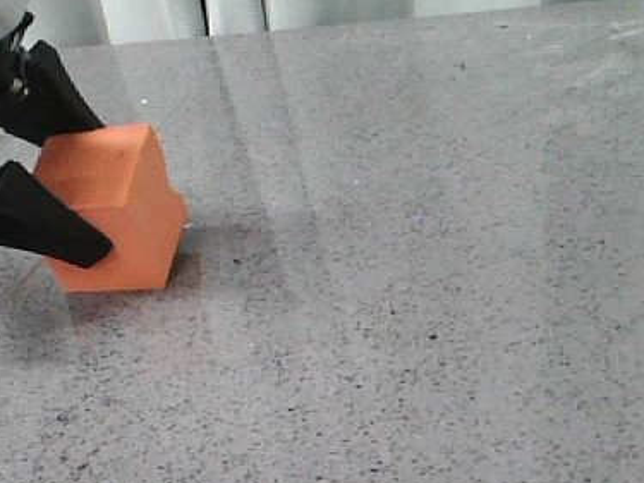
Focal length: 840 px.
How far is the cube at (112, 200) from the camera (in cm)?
42.5
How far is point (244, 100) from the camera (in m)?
0.627
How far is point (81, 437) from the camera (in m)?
0.361
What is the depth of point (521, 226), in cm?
41.1
